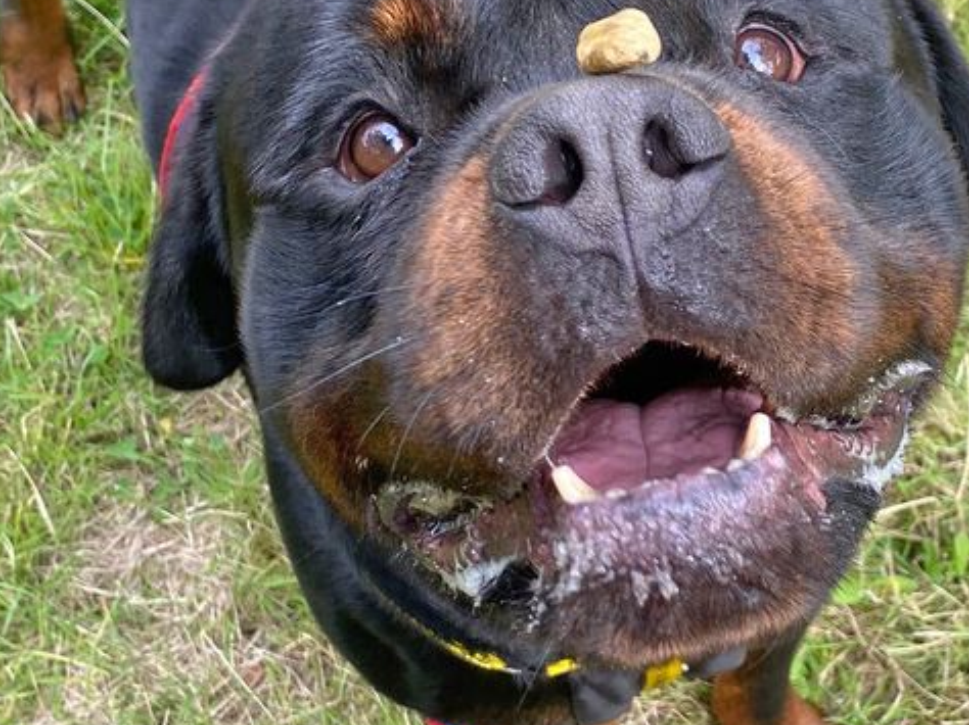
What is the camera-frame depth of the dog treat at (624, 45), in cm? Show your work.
Edge pixels: (575, 45), (662, 45)
Actual size across the line of sight ~ 2.3 cm
Size in pixels = 662 - 575 = 87 px
Focal length ~ 1350 px
Depth = focal length * actual size / size in pixels = 1350 * 2.3 / 87 = 35.7 cm
